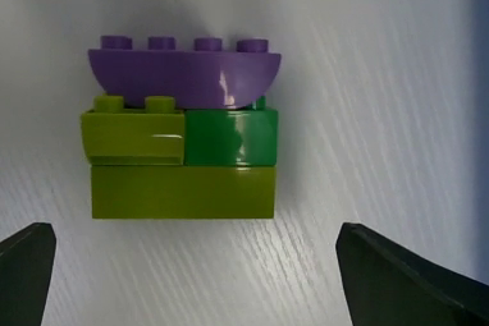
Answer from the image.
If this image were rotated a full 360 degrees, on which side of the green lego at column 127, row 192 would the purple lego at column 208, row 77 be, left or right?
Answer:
right
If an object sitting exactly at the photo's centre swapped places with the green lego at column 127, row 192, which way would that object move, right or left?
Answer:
left
